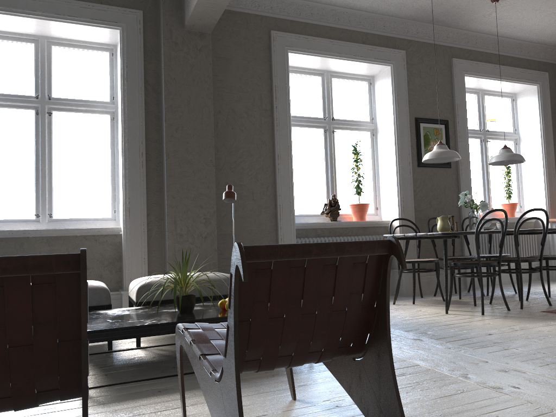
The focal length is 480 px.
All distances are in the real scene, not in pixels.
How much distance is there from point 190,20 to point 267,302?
3.77m

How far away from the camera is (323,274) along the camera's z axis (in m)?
1.43

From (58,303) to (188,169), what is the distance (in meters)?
3.47

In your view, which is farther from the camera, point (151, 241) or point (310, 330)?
point (151, 241)

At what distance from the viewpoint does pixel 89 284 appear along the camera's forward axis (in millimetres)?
3352

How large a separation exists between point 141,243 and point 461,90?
14.4 ft

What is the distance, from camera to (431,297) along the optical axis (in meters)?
5.46

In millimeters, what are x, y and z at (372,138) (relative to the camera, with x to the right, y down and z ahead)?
(942, -895, 6122)

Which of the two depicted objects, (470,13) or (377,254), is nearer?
(377,254)

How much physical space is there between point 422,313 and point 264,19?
344 centimetres

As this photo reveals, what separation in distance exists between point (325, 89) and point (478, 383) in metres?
4.30

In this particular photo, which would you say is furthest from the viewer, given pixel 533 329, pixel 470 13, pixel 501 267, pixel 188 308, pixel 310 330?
pixel 501 267

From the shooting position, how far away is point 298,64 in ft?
18.6

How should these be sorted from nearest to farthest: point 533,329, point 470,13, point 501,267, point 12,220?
1. point 533,329
2. point 12,220
3. point 470,13
4. point 501,267

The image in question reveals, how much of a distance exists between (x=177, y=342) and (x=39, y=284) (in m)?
1.02

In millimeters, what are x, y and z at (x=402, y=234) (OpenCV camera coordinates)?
(1034, 262, 4789)

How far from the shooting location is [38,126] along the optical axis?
457 cm

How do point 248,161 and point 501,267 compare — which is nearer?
point 248,161

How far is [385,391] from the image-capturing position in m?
1.49

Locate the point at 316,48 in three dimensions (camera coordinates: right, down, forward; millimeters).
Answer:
(203, -1794, 5397)

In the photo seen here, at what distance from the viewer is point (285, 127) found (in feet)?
17.0

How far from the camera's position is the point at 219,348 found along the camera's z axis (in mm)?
1728

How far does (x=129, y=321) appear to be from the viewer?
270 centimetres
